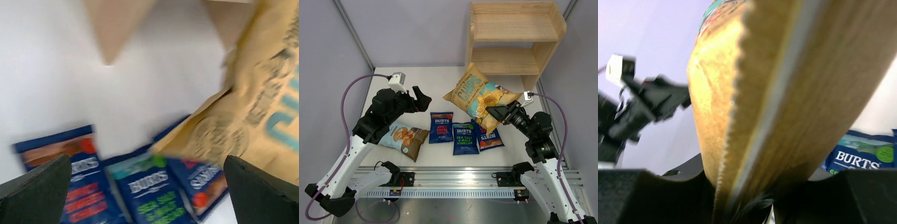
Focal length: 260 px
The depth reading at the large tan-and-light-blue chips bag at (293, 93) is 8.0 inches.
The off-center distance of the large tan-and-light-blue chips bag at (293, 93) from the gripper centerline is 4.3 inches to the right.
